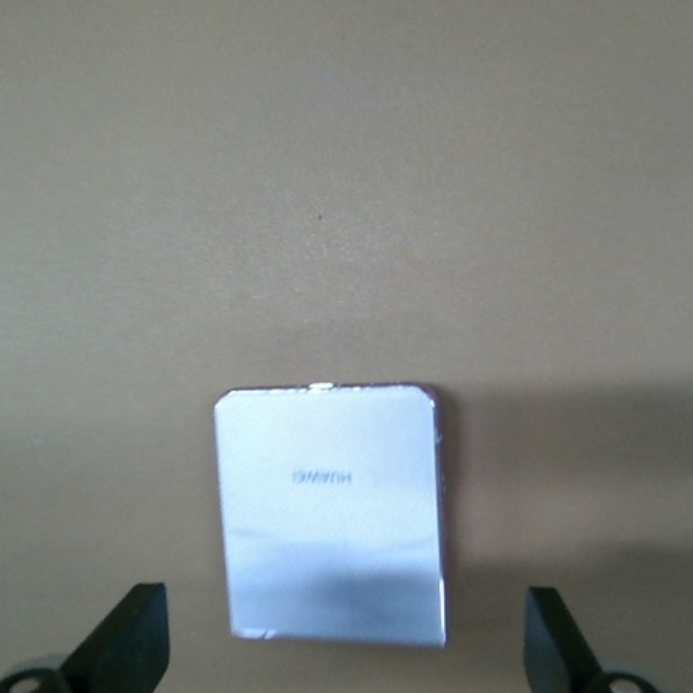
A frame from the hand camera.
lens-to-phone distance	197 mm
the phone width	73 mm
